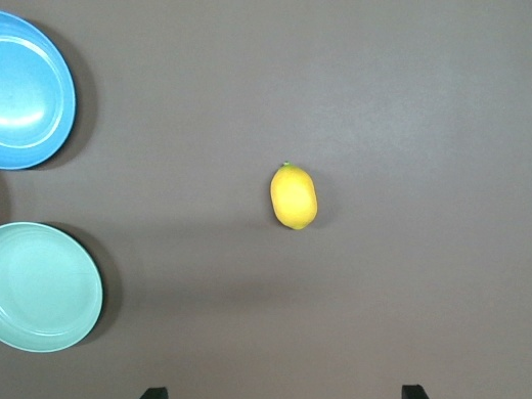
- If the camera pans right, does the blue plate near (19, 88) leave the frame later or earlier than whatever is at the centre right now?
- earlier
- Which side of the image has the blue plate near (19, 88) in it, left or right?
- left
